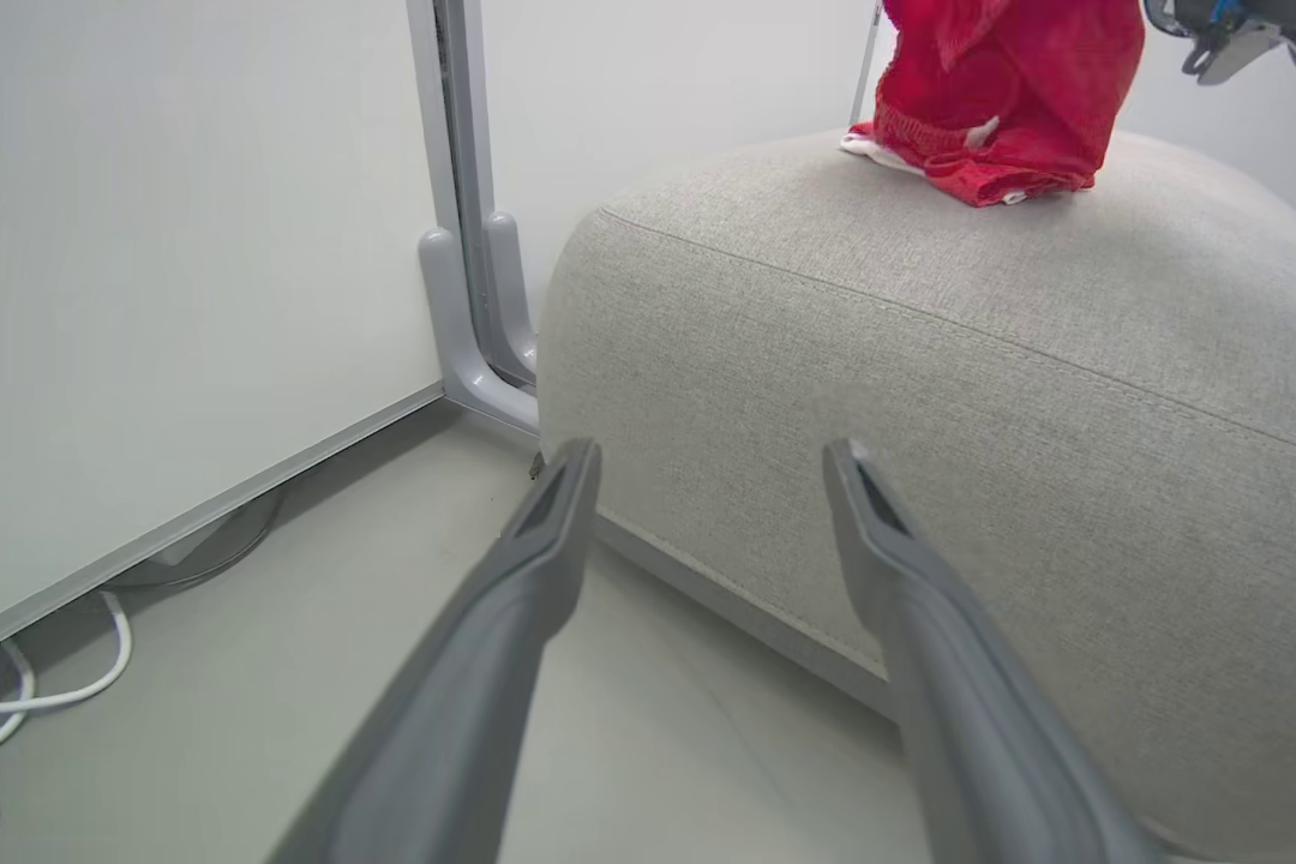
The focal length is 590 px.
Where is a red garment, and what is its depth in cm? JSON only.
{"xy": [1021, 61], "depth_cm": 32.7}
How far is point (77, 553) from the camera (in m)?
0.398
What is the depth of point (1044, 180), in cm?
35.9
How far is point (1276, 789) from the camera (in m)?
0.258
